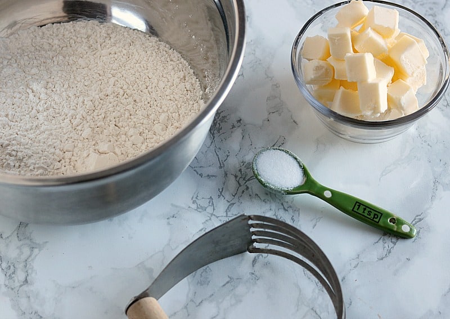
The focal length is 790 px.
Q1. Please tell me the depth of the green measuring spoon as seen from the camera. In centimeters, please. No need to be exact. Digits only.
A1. 53

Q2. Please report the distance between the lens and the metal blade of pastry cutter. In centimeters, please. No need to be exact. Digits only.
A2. 50

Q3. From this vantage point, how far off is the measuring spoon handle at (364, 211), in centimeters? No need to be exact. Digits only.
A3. 52

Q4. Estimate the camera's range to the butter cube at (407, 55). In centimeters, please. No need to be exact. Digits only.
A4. 52

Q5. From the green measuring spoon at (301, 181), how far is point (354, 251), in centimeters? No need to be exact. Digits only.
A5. 6

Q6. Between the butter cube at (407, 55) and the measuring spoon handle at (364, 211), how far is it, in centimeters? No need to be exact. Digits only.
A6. 11

